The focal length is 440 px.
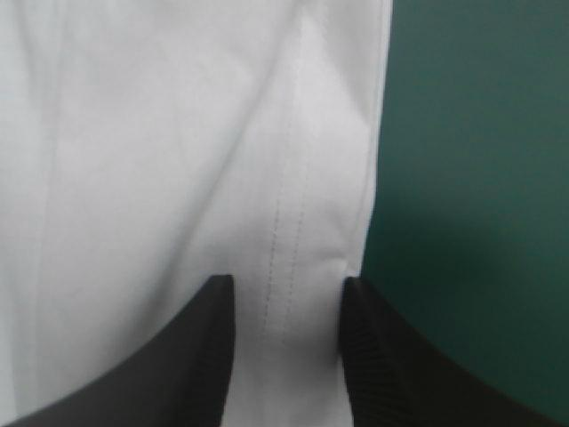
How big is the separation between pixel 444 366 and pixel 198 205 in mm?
73

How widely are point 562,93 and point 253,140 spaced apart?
7.8cm

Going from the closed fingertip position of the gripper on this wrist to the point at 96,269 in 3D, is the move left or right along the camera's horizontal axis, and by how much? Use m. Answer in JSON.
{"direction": "left", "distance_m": 0.055}

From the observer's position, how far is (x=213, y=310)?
9.7cm

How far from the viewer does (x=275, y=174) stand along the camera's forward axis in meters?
0.115

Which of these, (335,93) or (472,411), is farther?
(335,93)

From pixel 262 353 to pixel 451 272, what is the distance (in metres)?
0.057

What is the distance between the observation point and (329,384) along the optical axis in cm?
12.7

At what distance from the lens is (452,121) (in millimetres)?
113

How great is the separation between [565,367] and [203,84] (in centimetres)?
12.9

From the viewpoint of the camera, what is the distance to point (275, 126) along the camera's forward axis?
114mm

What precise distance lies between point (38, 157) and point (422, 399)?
11.2 cm

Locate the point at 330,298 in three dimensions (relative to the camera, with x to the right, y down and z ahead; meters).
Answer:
(0.013, 0.029, 0.121)

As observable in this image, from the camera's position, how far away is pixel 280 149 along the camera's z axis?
114mm

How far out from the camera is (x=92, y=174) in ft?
0.400

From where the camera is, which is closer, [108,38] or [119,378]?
[119,378]

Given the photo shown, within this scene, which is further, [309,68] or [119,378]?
[309,68]

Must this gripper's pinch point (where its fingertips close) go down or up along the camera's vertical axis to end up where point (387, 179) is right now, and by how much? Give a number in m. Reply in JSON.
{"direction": "up", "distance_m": 0.036}

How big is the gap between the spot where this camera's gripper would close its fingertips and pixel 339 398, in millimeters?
32

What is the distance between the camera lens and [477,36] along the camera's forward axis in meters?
0.108

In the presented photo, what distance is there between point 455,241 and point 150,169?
8.6 centimetres

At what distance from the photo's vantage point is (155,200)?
12.2 centimetres

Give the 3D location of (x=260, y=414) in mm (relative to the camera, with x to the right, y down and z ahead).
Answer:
(-7, 65, 130)

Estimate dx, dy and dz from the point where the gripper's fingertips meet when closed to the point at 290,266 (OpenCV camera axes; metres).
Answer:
(0.000, -0.012, -0.004)

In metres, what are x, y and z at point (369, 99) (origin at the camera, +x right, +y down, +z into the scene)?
(0.022, -0.024, 0.114)
